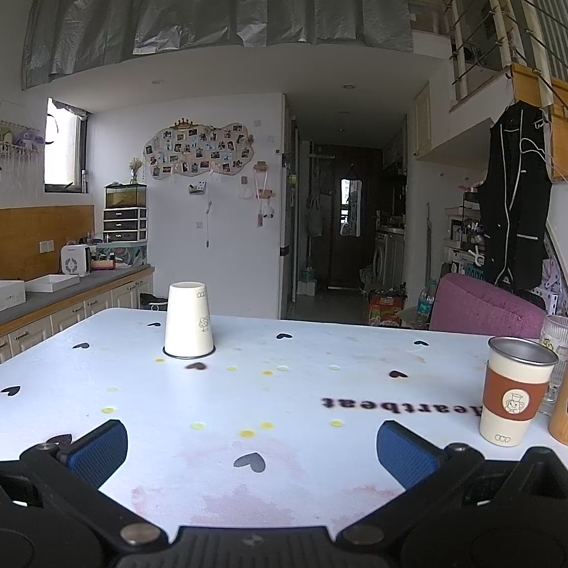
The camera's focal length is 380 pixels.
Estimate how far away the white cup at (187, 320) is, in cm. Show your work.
Real span ≈ 6.6 cm
Edge pixels: (165, 320), (210, 320)
Span in pixels = 210 - 165 = 45 px
Distance = focal length · real span / span in pixels = 380 · 6.6 / 45 = 55.7 cm
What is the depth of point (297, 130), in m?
3.620
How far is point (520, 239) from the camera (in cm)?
94.9
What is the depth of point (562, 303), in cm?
79.9
